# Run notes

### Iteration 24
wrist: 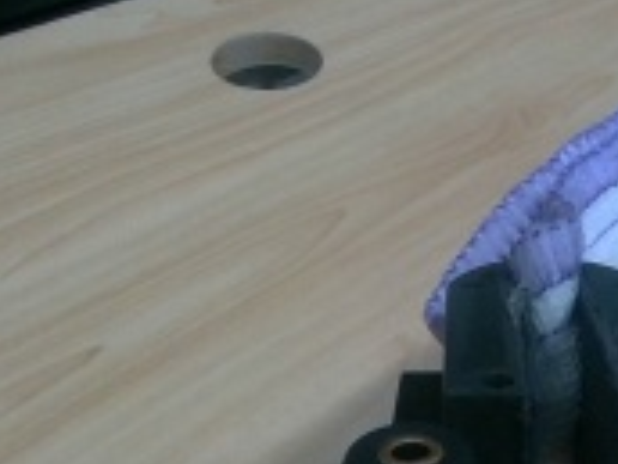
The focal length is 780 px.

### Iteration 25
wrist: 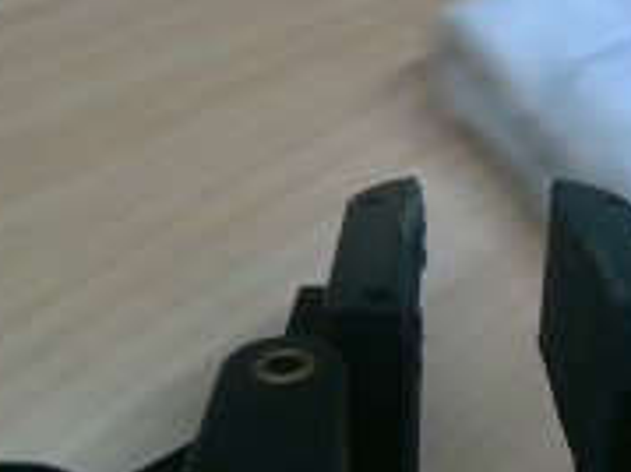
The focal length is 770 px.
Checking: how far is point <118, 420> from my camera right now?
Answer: Around 138 mm
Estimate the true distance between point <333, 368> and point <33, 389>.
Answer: Around 89 mm
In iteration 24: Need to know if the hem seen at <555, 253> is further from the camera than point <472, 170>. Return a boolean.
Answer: False
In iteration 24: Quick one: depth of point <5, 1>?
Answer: Around 1687 mm
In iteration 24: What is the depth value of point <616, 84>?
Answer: Around 360 mm
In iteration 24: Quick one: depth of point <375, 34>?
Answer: Around 394 mm
